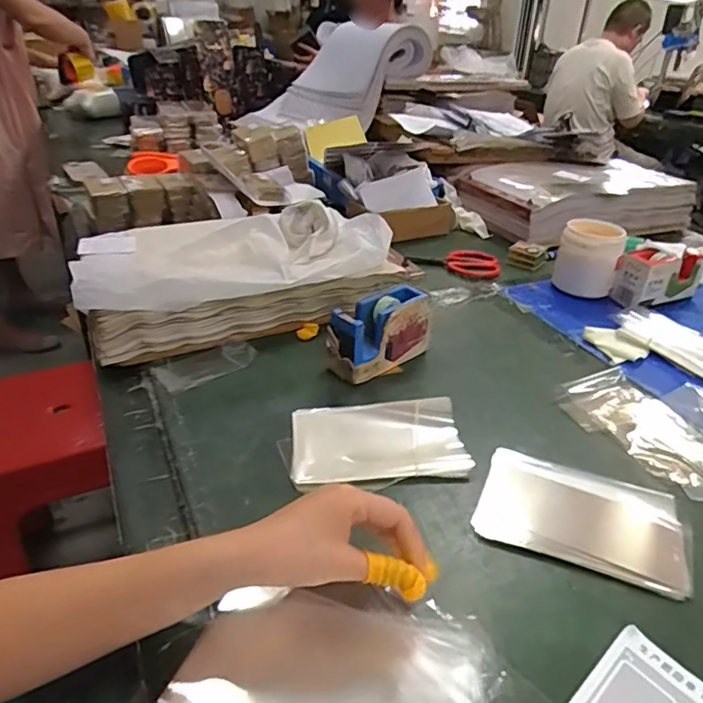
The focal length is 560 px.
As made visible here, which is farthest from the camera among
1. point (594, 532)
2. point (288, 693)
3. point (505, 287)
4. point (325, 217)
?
point (505, 287)

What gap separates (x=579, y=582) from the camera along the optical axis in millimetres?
439

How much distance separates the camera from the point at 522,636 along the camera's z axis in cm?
40.4

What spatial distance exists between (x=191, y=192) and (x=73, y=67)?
124.1 cm

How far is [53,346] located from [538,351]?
1.901 metres

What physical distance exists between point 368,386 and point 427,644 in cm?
30.9

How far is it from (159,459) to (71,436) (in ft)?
1.769

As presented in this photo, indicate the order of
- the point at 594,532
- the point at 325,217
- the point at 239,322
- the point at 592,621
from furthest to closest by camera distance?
the point at 325,217, the point at 239,322, the point at 594,532, the point at 592,621

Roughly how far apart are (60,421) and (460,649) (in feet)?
2.907

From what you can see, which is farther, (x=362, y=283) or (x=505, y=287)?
(x=505, y=287)

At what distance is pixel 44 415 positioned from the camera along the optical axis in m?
1.052

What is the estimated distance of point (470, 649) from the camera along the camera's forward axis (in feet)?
1.297

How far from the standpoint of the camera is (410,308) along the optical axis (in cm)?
66.4

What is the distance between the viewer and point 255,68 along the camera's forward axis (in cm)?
188.9

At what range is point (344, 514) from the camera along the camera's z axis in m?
0.377

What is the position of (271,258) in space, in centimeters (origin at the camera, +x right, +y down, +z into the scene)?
(-10.7, -12.6, 75.4)

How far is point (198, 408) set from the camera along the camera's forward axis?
61.7 cm

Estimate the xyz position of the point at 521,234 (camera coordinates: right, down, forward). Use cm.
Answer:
(32.5, -22.5, 104.1)

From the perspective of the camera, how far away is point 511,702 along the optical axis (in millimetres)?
367

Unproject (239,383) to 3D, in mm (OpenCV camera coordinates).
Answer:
(-130, 36, 663)

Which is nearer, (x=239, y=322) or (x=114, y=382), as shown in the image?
(x=114, y=382)

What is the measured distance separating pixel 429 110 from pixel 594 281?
0.743m

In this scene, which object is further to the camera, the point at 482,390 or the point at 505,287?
the point at 505,287
